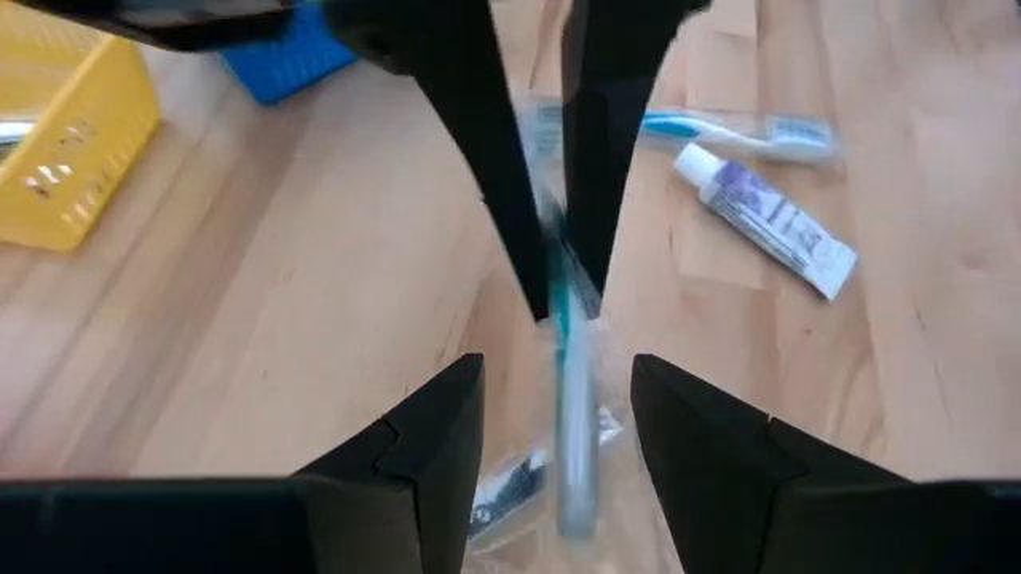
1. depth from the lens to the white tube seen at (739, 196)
The white tube seen at (739, 196) sits about 25 centimetres away.
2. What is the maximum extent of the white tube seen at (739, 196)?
Maybe 10 centimetres.
